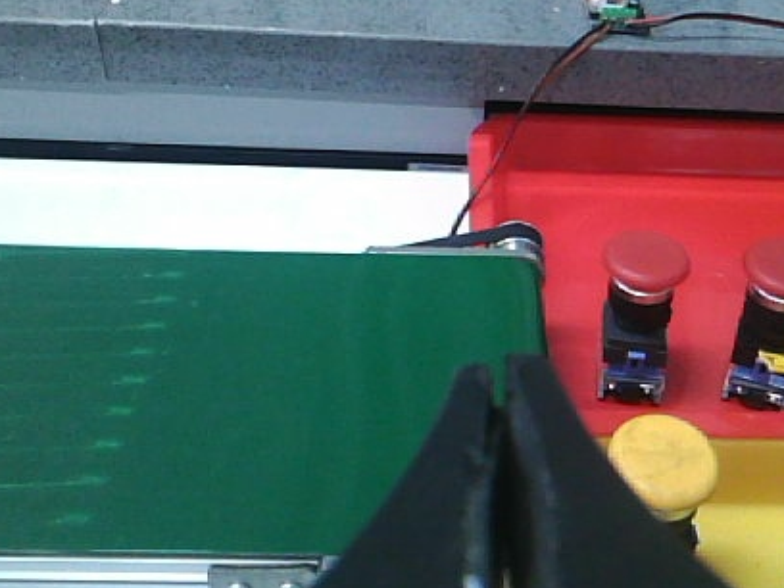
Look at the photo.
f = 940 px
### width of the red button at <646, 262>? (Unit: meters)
0.037 m

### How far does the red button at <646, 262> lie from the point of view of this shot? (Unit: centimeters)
41.0 cm

